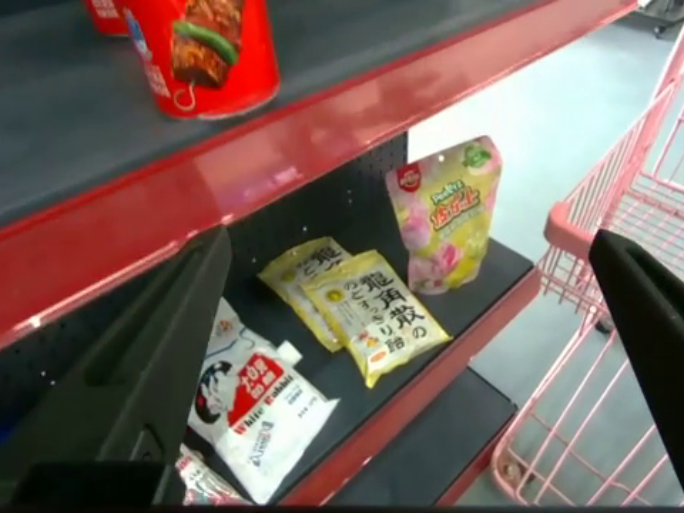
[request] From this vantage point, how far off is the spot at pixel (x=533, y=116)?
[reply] 204.0 cm
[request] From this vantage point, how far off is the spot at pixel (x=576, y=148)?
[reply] 186.7 cm
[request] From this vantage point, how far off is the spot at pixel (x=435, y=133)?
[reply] 195.6 cm
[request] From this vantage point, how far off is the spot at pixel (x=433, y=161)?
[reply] 61.0 cm
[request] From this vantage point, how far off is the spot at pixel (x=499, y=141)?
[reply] 191.0 cm
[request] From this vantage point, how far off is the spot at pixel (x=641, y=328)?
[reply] 10.4 cm
